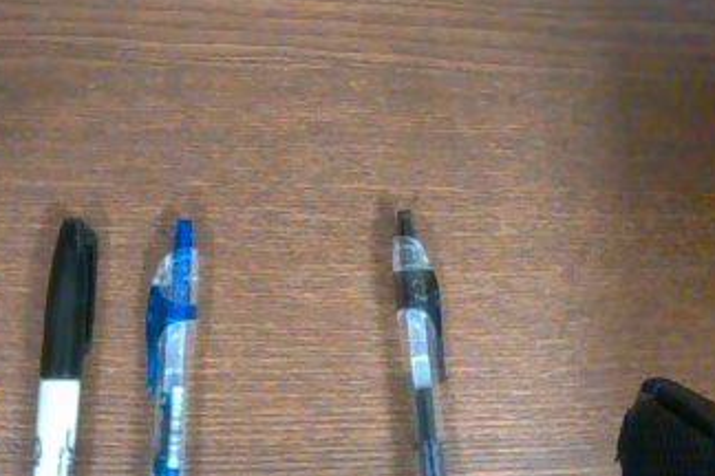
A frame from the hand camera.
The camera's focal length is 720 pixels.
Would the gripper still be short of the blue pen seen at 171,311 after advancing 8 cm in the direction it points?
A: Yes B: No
A
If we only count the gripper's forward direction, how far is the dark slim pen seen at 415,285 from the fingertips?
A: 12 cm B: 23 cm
A
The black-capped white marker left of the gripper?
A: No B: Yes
B
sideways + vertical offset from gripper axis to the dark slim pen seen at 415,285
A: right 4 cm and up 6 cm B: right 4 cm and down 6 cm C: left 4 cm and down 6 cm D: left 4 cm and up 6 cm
B
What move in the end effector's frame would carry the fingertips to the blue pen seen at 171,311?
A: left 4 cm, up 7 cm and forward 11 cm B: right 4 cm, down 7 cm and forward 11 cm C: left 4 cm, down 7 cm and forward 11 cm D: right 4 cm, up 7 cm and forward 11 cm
C
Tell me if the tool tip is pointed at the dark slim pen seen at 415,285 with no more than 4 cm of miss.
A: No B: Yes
A
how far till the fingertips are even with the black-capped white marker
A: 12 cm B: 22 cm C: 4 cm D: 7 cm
A
